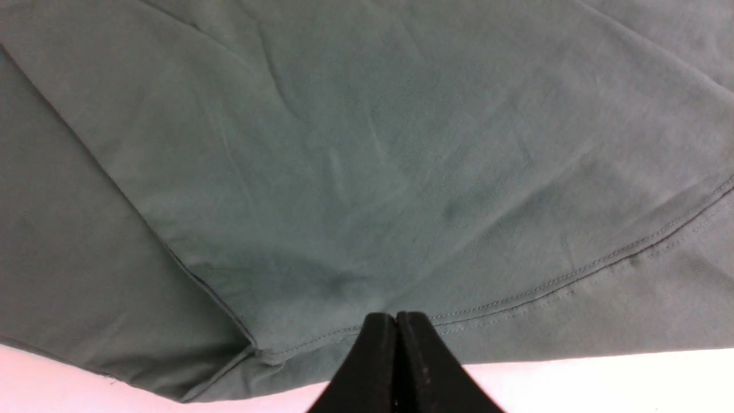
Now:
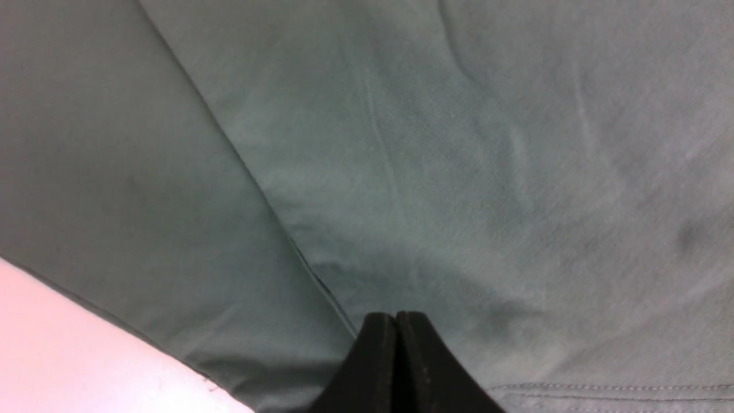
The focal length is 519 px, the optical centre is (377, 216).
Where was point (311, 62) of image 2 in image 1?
[175, 112]
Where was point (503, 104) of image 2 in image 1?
[321, 133]
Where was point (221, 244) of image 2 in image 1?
[109, 263]
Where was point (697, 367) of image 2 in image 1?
[468, 297]
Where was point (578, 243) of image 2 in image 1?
[383, 224]
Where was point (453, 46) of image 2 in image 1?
[281, 95]
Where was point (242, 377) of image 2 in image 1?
[138, 369]
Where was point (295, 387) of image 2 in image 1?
[184, 368]
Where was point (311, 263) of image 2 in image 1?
[187, 265]
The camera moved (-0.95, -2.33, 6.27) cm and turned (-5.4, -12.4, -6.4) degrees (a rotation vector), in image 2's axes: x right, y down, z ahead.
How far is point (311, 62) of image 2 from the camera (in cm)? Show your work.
Match in image 1: (175, 112)
Lens distortion: small
Corrected for the turn = (175, 112) rotated by (5.4, 12.4, 6.4) degrees = (307, 52)
Shift in y = 52 - 62 = -10 px
Pixels from centre = 52 - 216 = -164 px
Depth = (focal length * move down - pixels from centre * move ahead) / shift = (519 * (-2.33) - (-164) * 6.27) / (-10) = (-1209.27 - (-1028.28)) / (-10) = -180.99 / (-10) = 18.1 cm
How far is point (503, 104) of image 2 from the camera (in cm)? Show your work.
Match in image 1: (321, 133)
Lens distortion: small
Corrected for the turn = (321, 133) rotated by (5.4, 12.4, 6.4) degrees = (446, 82)
Shift in x = 446 - 503 = -57 px
Pixels from centre = 446 - 377 = 69 px
Depth = (focal length * move right - pixels from centre * move ahead) / shift = (519 * (-0.95) - 69 * 6.27) / (-57) = (-493.05 - 432.63) / (-57) = -925.68 / (-57) = 16.2 cm
